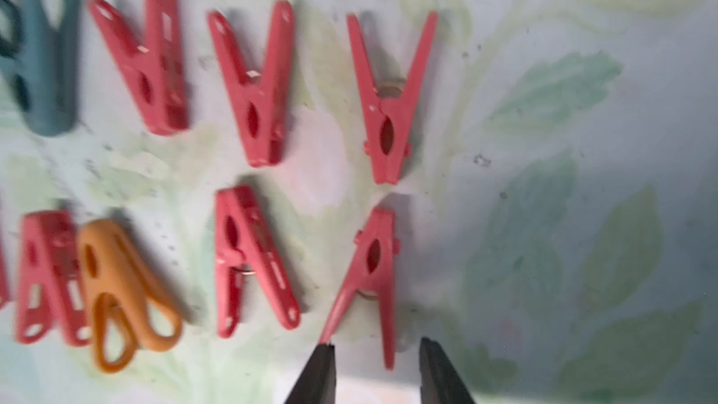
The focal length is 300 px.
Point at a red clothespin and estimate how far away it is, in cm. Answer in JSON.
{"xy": [152, 64], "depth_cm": 11.5}
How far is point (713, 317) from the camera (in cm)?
10.5
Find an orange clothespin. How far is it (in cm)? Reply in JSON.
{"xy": [119, 284], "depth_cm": 12.0}
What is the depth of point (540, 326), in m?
0.113
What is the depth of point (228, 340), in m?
0.132
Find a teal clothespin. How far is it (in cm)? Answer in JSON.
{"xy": [36, 56], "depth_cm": 11.9}
